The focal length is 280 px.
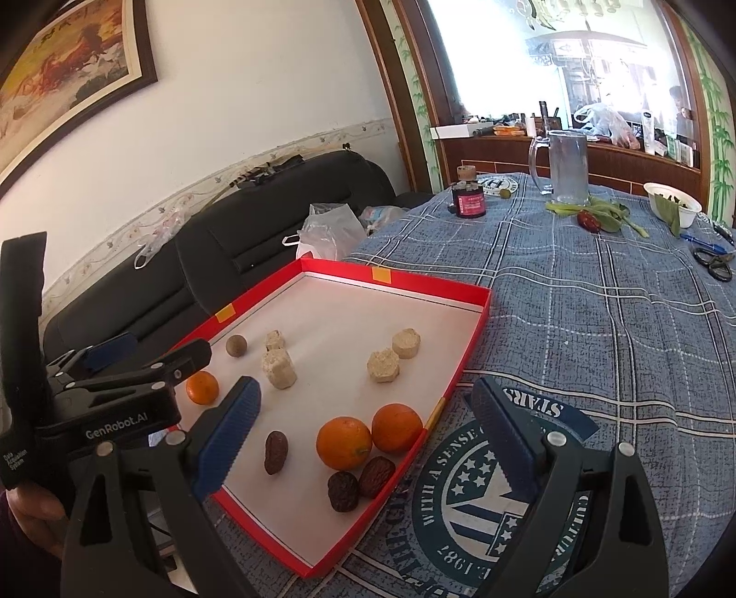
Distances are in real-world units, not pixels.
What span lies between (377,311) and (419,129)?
1.457 m

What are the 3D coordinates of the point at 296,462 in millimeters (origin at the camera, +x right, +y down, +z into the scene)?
(-46, 107, 165)

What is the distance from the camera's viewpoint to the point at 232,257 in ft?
3.179

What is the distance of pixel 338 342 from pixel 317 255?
1.993 feet

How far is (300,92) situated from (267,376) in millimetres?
1493

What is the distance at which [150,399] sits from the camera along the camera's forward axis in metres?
0.087

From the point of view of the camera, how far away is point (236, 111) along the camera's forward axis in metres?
0.994

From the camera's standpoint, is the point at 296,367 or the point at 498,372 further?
the point at 296,367

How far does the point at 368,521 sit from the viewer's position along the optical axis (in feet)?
0.403

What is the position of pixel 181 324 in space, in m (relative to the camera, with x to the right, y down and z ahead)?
(-0.654, 0.075, 0.858)

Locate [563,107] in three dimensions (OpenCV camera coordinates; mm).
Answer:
(808, -797, 723)

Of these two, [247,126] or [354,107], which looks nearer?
[247,126]

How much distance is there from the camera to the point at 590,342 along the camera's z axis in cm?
18.5

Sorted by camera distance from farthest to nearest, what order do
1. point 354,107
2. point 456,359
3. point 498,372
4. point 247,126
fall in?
point 354,107 > point 247,126 > point 456,359 > point 498,372

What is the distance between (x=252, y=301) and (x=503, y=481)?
0.317 metres

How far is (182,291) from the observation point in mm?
880

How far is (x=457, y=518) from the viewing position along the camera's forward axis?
11.8 cm

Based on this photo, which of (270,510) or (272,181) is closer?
(270,510)

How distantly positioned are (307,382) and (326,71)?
5.405ft

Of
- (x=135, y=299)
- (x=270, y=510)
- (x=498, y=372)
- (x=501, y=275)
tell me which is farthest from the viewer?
(x=135, y=299)

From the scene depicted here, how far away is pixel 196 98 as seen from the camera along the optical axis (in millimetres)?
848

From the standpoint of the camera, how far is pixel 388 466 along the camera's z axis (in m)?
0.144

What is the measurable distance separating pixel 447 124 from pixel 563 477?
1.379 meters
